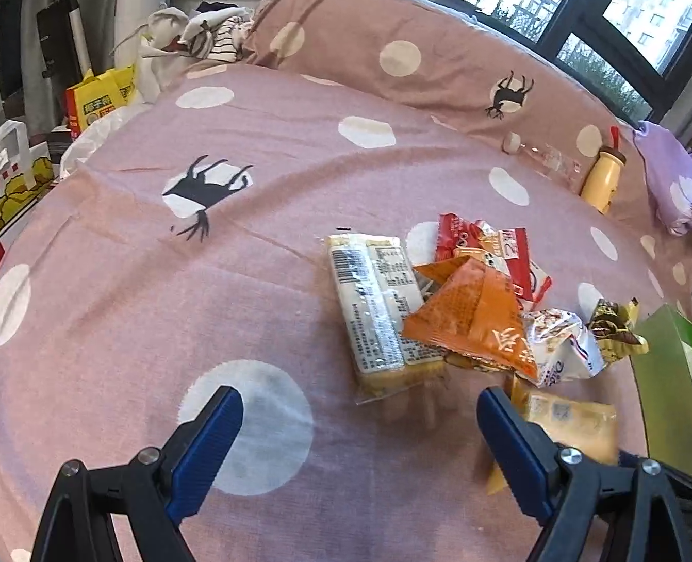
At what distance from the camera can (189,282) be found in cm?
17.6

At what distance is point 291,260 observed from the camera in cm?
20.9

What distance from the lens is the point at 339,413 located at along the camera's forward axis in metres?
0.157

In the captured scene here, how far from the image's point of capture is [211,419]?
0.283 feet

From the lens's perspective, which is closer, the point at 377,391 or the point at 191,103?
the point at 377,391

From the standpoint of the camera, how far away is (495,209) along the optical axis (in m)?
0.319

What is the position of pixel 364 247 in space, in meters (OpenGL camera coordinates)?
(0.012, 0.022, -0.211)

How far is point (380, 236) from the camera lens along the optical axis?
0.225 meters

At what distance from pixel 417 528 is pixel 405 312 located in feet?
0.414

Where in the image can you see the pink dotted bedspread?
(157, 287)

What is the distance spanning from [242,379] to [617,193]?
0.741 m

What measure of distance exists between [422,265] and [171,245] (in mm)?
171

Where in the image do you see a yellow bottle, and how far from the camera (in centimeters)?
(603, 181), 44.6 centimeters

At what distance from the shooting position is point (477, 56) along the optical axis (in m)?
0.411

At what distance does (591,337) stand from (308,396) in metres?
0.177

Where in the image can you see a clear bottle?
(543, 153)

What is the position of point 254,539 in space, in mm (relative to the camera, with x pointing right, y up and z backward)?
(-44, -117, -105)

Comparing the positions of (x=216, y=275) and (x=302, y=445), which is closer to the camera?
(x=302, y=445)

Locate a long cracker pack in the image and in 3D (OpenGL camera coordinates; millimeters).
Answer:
[373,313], at (16, -19, -183)

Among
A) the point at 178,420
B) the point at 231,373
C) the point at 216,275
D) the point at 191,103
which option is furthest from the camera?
the point at 191,103

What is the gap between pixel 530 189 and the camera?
385 millimetres
